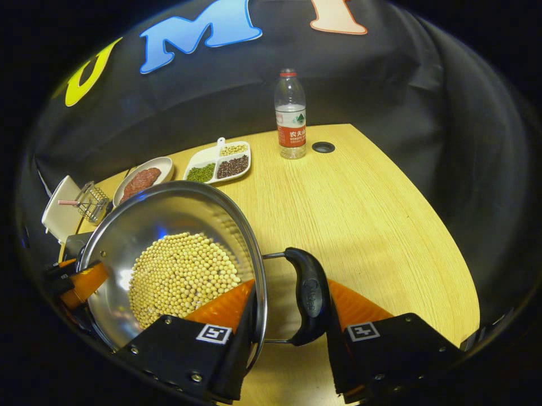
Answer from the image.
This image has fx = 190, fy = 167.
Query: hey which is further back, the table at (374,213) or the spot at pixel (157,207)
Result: the table at (374,213)
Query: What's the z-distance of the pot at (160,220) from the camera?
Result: roughly 221 mm
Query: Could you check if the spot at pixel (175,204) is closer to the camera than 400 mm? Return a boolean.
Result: true
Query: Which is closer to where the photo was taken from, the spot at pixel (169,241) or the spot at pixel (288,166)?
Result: the spot at pixel (169,241)
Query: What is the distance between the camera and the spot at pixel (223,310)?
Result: roughly 88 mm
